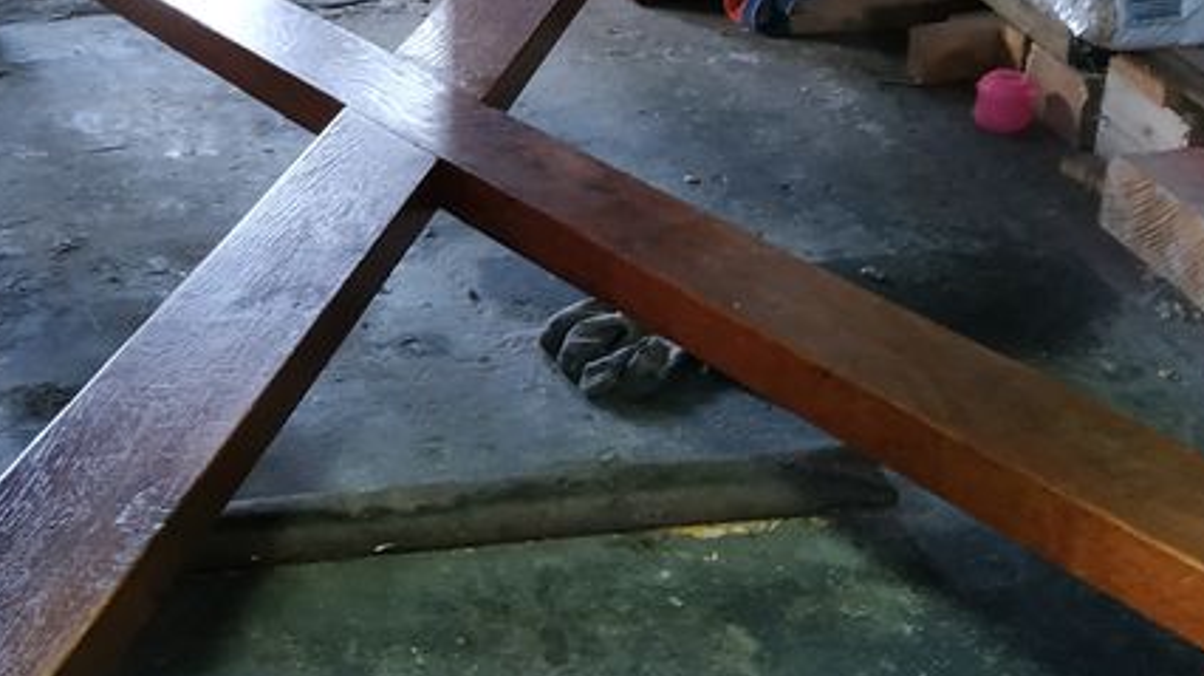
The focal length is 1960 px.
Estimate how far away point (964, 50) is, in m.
1.97
